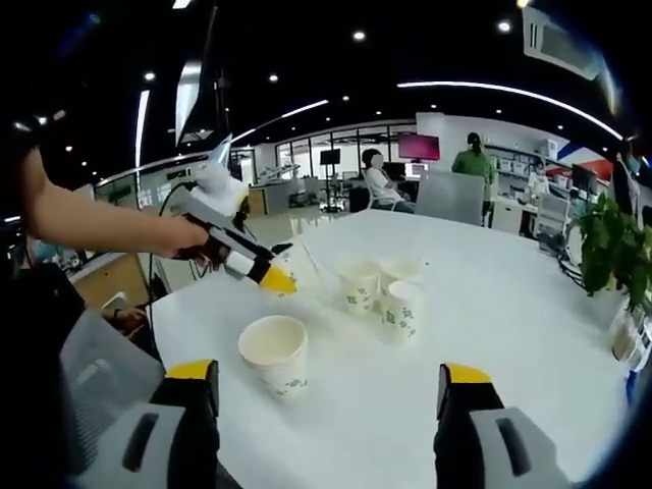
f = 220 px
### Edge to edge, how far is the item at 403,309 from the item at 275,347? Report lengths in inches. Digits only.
4.8

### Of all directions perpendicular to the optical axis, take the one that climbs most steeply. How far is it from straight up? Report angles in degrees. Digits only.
20

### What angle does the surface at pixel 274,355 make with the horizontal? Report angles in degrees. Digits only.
10

